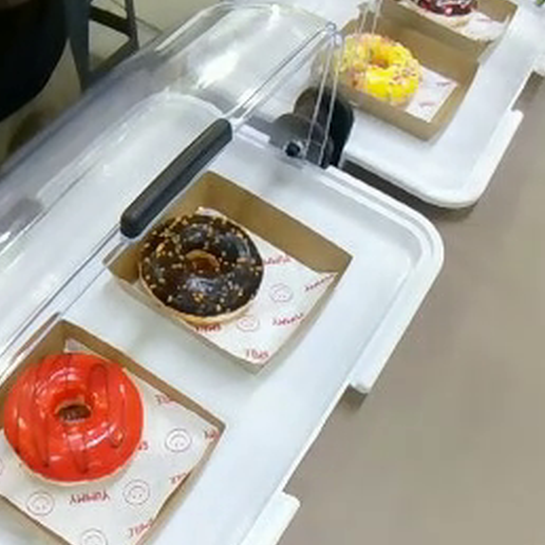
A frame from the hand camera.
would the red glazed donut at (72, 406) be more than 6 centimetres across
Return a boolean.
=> True
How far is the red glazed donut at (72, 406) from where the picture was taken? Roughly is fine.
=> From the viewpoint of this photo, the red glazed donut at (72, 406) is 50 centimetres away.
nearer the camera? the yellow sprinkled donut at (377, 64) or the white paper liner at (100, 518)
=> Between the white paper liner at (100, 518) and the yellow sprinkled donut at (377, 64), the nearer to the camera turns out to be the white paper liner.
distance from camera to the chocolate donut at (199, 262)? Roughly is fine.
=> In camera coordinates, the chocolate donut at (199, 262) has a depth of 57 centimetres.
